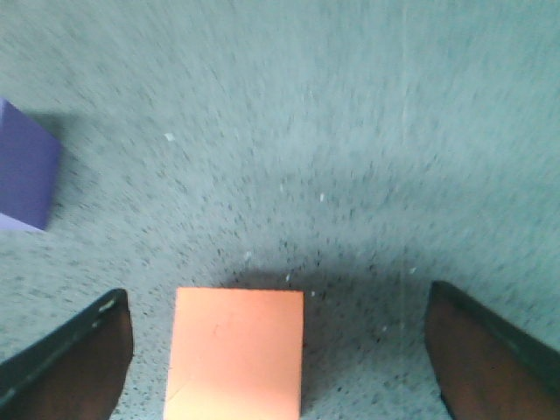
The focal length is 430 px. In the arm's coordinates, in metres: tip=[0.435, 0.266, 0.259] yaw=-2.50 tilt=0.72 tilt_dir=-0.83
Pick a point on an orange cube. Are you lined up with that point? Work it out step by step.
Orange cube: pixel (237, 351)
Where the gripper would land if lowered straight down: (302, 334)
Gap right in the picture ≈ -0.028 m
Gap up in the picture ≈ -0.006 m
Picture right, in the arm's axes = (cos(yaw), sin(yaw)) = (cos(-2.50), sin(-2.50)) = (-0.801, -0.598)
Picture up, in the arm's axes = (-sin(yaw), cos(yaw)) = (0.598, -0.801)
Move = gap right × picture right + gap up × picture up = -0.028 × (-0.801, -0.598) + (-0.006) × (0.598, -0.801) = (0.019, 0.022) m
Target = tip + move = (0.435, 0.266) + (0.019, 0.022) = (0.454, 0.288) m
Length of the move = √(0.019² + 0.022²) = 0.029 m
Lined up (within 0.02 m)? 0.029 ≥ 0.02, so no
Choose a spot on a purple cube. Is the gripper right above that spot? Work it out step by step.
Purple cube: pixel (24, 175)
Where the gripper would land if lowered straight down: (302, 334)
Gap right in the picture ≈ -0.156 m
Gap up in the picture ≈ 0.092 m
Picture right, in the arm's axes = (cos(yaw), sin(yaw)) = (cos(-2.50), sin(-2.50)) = (-0.801, -0.598)
Picture up, in the arm's axes = (-sin(yaw), cos(yaw)) = (0.598, -0.801)
Move = gap right × picture right + gap up × picture up = -0.156 × (-0.801, -0.598) + 0.092 × (0.598, -0.801) = (0.180, 0.020) m
Target = tip + move = (0.435, 0.266) + (0.180, 0.020) = (0.615, 0.286) m
Length of the move = √(0.180² + 0.020²) = 0.181 m
Lined up (within 0.02 m)? 0.181 ≥ 0.02, so no
